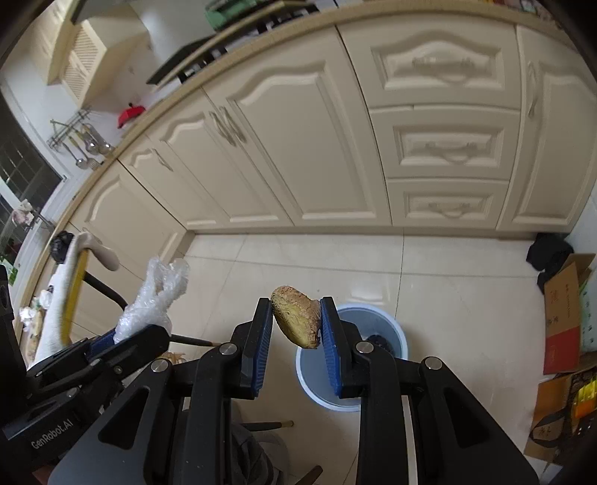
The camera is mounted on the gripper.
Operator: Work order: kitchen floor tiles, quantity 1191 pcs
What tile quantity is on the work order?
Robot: The work order lists 1191 pcs.
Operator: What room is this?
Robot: It is a kitchen with cream cabinets and a pale tiled floor.
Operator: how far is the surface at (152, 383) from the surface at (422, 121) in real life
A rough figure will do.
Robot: Around 24 inches, point to point.
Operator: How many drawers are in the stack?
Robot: Three drawers
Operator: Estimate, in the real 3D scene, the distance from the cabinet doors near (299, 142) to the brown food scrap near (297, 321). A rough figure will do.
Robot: The distance is about 24 inches.
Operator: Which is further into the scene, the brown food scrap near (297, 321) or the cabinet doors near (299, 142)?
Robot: The cabinet doors is the more distant one.
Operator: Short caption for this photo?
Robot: Gripper holding a brown lump
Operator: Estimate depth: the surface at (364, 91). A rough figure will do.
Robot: The depth is 17 inches.
